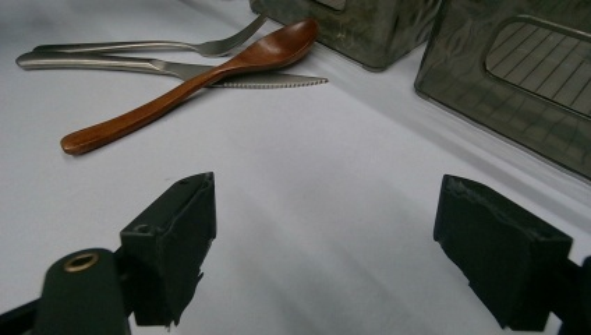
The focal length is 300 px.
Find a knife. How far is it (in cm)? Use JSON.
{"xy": [38, 59], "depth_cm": 22.6}
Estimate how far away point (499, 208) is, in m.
0.072
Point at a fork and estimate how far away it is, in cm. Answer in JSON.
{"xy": [213, 48], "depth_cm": 23.6}
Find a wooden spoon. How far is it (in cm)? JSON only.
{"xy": [286, 45], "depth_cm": 21.3}
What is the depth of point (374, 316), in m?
0.115
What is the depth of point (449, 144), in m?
0.170
